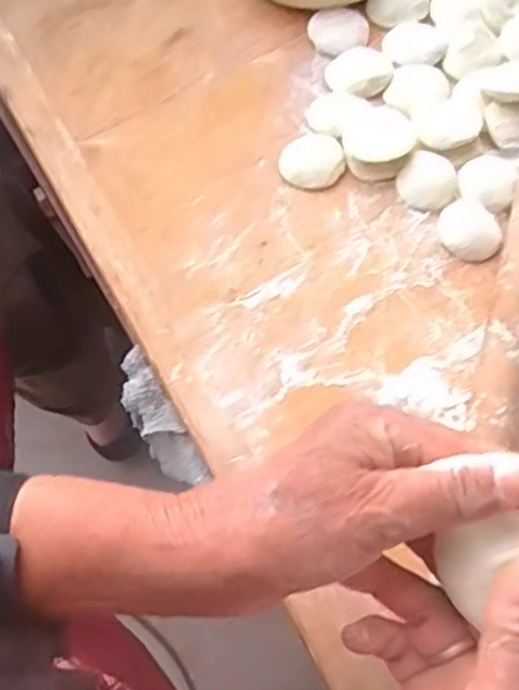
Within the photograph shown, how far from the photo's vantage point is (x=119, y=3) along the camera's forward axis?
0.53 meters

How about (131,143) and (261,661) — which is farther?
(261,661)

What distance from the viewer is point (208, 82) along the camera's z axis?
50.6 cm

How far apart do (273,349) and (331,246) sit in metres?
0.08

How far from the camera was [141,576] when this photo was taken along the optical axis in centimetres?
24.1

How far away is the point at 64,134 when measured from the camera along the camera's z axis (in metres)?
0.48

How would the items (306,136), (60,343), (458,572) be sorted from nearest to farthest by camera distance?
(458,572) < (306,136) < (60,343)

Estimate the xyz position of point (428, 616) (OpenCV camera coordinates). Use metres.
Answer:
(0.065, 0.106, 0.281)

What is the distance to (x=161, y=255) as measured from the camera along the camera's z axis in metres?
0.45

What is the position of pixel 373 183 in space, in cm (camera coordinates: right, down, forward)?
(7.0, -10.1, 47.2)

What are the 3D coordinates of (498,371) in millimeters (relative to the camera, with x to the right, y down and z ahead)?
(126, 15, 397)

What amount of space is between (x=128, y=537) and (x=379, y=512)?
84 mm

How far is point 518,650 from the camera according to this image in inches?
9.11

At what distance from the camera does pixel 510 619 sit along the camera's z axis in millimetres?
236

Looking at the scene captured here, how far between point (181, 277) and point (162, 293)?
1.5 cm

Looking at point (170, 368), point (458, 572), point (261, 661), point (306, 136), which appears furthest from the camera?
point (261, 661)

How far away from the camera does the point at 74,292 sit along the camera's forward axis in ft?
2.16

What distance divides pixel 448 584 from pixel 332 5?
414mm

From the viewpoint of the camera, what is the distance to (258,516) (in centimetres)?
23.7

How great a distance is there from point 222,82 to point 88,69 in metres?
0.09

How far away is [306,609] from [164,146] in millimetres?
302

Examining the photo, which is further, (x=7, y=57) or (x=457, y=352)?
(x=7, y=57)

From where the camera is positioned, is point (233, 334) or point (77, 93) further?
point (77, 93)
